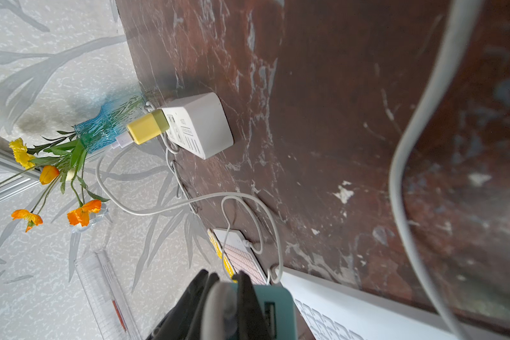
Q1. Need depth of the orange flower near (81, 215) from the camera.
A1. 19.5 inches

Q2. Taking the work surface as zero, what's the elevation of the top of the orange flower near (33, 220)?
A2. 14.0 inches

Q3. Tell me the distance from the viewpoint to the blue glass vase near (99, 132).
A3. 22.6 inches

